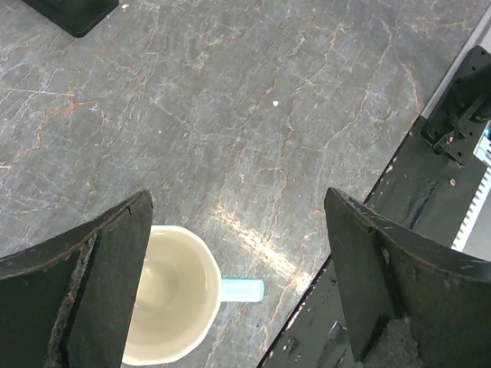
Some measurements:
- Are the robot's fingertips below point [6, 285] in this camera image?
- No.
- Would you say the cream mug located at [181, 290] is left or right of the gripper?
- Left.
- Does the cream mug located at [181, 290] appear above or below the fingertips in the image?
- Below.
